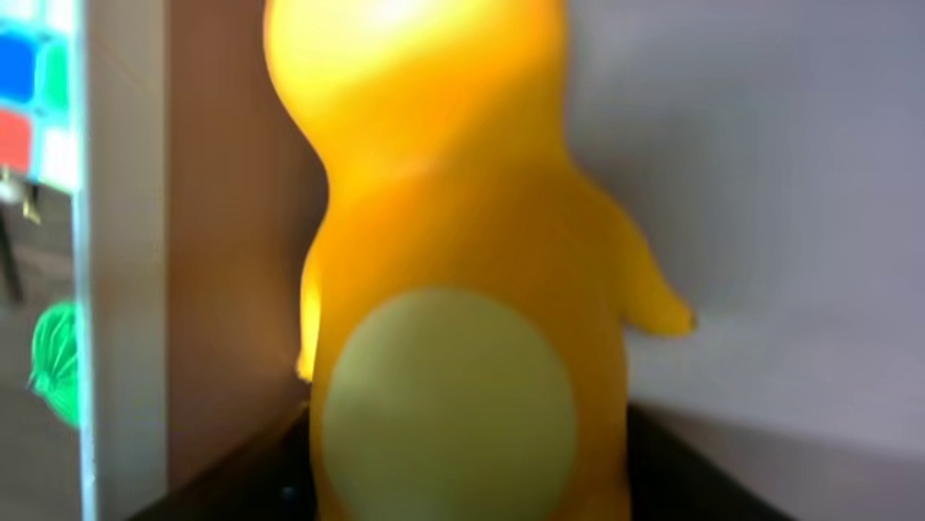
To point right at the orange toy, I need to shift 0.004 metres to the right and 0.040 metres up.
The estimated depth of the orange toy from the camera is 0.071 metres.
